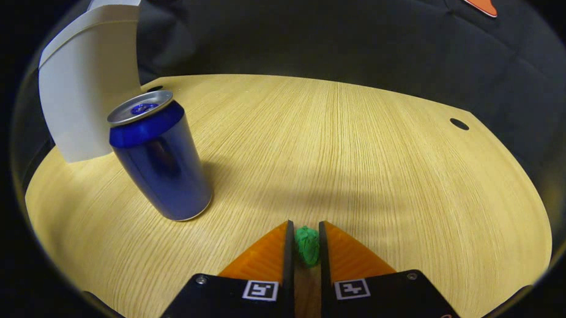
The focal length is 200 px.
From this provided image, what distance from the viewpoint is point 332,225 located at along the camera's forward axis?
0.439 feet

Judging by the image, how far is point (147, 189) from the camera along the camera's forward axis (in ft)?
0.40

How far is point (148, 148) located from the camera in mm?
101

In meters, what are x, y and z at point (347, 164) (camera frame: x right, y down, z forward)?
(0.075, 0.007, 0.217)

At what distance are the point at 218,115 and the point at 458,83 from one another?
0.58m

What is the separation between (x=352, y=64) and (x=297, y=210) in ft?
1.34

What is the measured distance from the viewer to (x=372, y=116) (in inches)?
12.31

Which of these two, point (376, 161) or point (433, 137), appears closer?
point (376, 161)

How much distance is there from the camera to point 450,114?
0.34m

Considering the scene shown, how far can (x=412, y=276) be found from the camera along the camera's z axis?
5.9 cm

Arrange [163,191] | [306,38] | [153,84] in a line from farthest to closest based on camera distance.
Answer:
[153,84]
[306,38]
[163,191]

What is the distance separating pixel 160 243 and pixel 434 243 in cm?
25.4

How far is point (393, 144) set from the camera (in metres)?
0.25

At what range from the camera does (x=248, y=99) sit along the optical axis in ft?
1.16

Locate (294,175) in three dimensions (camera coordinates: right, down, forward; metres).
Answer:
(0.012, 0.020, 0.206)

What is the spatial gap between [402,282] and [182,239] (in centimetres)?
16.7

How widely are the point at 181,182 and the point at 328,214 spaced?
0.13 m

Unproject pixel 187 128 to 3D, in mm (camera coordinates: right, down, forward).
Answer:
(-72, -25, 132)

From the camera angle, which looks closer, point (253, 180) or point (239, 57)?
point (253, 180)

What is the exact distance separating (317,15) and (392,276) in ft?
1.58

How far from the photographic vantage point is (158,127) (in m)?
0.10

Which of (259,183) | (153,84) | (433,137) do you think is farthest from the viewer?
(153,84)

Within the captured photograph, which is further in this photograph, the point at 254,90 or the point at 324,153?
the point at 254,90
